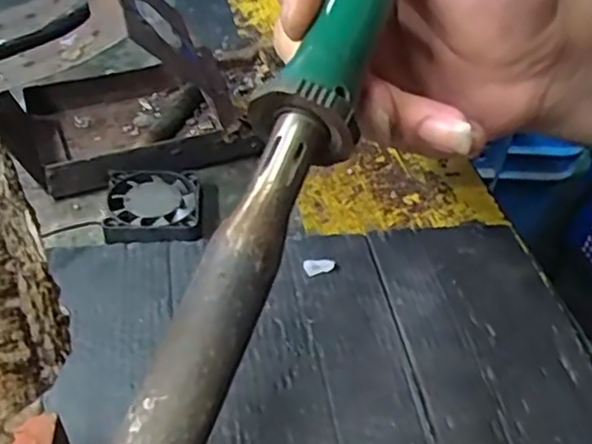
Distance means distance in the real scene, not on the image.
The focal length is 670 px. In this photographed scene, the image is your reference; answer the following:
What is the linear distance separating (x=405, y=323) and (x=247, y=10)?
0.916 ft

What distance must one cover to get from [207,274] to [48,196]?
0.161 metres

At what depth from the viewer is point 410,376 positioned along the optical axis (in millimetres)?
235

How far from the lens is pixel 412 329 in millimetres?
250

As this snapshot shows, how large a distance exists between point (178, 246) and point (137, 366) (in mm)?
63

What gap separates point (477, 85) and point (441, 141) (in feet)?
0.162

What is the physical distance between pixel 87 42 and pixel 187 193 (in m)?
0.075

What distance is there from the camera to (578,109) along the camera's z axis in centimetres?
28.2

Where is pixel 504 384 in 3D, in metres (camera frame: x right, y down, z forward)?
(0.072, 0.057, 0.235)

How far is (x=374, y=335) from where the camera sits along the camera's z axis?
0.248 m

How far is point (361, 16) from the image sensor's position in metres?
0.211

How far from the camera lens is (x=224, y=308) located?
0.164 m

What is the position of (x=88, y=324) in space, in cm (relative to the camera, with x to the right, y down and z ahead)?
(-7.7, 3.8, 24.4)

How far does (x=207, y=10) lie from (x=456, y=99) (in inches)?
9.66

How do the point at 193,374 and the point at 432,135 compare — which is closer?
the point at 193,374

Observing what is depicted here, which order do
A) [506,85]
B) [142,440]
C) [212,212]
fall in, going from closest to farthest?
[142,440], [506,85], [212,212]

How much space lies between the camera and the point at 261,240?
174 mm

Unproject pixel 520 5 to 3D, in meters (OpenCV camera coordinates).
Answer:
(0.076, -0.073, 0.233)

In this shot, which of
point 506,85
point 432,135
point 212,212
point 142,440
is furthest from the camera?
point 212,212

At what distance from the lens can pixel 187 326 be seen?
16.2 centimetres

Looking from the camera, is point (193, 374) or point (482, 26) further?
point (482, 26)

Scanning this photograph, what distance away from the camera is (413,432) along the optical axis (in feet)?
0.724

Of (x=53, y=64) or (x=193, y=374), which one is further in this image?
(x=53, y=64)
